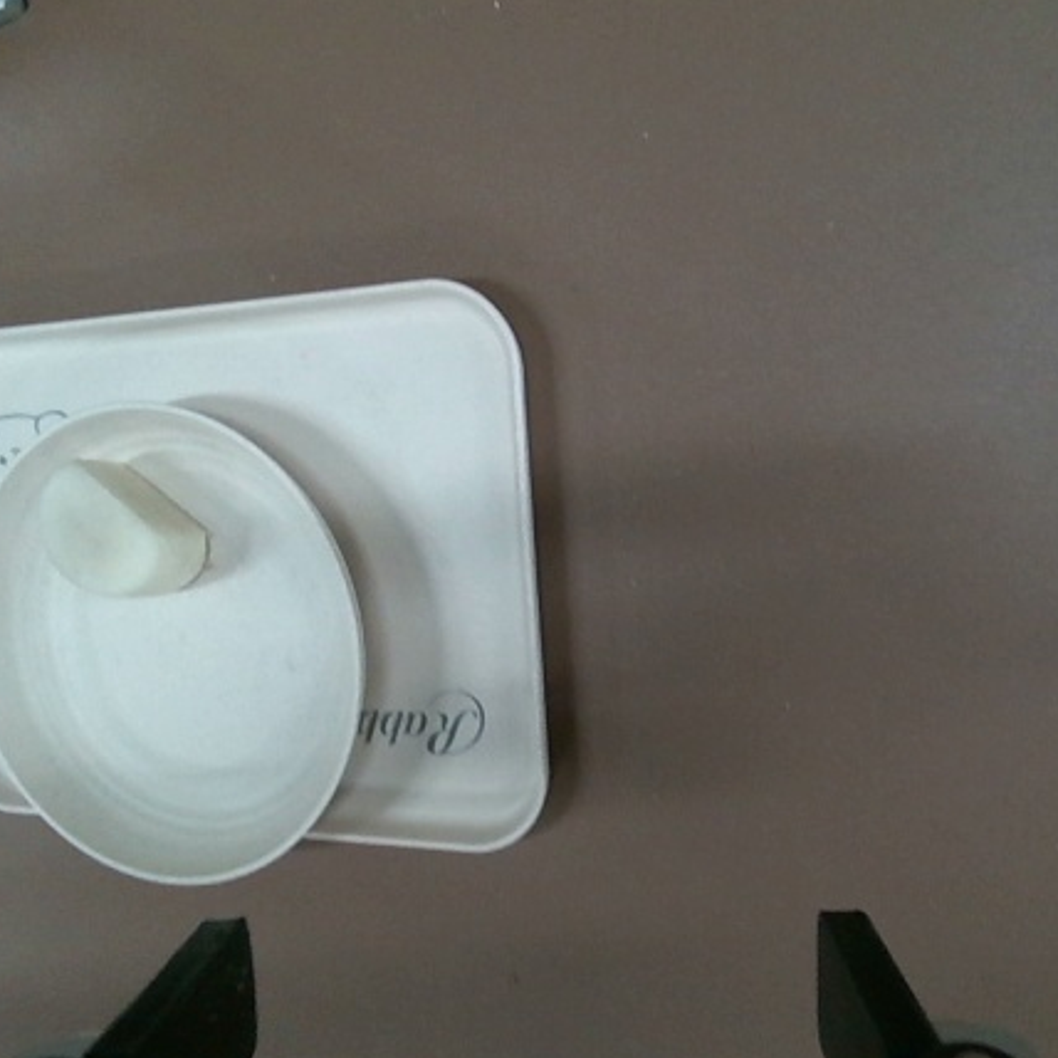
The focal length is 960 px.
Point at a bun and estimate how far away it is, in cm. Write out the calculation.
Position in the image: (124, 530)
Opposite edges: (49, 483), (178, 587)
Apparent size = √((178 − 49)² + (587 − 483)²) = 166 px
Real size ≈ 6.3 cm
Distance from the camera = focal length × real size ÷ apparent size = 960 × 6.3 ÷ 166 = 36.4 cm
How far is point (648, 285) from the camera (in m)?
0.336
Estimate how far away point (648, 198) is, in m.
0.331
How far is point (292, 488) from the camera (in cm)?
37.8
